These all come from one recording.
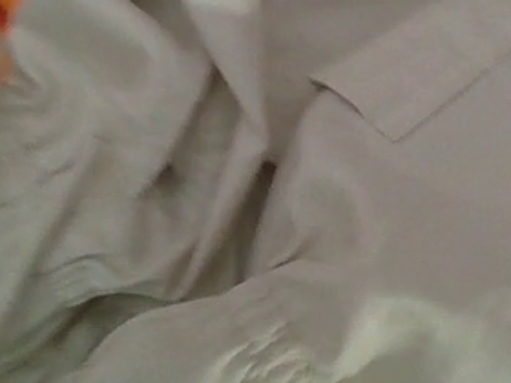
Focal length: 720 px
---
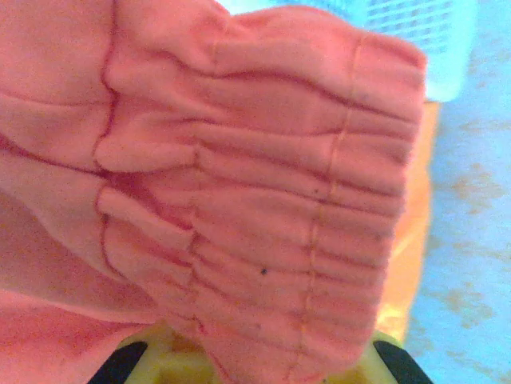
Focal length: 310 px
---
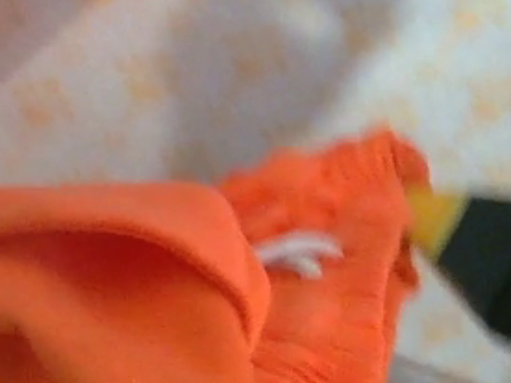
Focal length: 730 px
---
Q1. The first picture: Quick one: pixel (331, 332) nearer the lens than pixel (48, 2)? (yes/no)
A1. Yes.

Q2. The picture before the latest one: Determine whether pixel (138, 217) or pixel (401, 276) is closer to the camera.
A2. pixel (138, 217)

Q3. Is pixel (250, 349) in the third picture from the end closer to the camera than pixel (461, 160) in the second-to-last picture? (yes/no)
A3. Yes.

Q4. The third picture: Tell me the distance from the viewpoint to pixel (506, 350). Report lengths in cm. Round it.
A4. 87

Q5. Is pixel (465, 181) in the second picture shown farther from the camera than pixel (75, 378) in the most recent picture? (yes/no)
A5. Yes.

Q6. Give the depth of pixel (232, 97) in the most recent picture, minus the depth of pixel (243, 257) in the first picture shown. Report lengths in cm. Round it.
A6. 46

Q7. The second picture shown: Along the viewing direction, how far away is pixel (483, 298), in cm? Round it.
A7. 35

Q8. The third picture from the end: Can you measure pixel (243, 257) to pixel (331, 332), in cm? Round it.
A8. 4

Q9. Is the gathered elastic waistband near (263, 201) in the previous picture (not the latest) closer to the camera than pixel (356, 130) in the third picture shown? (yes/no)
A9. Yes.

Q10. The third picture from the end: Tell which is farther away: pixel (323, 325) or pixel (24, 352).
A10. pixel (24, 352)

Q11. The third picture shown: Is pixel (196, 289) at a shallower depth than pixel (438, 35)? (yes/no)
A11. Yes.

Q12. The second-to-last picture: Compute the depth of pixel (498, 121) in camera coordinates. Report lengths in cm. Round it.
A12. 33

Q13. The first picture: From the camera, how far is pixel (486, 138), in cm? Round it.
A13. 16

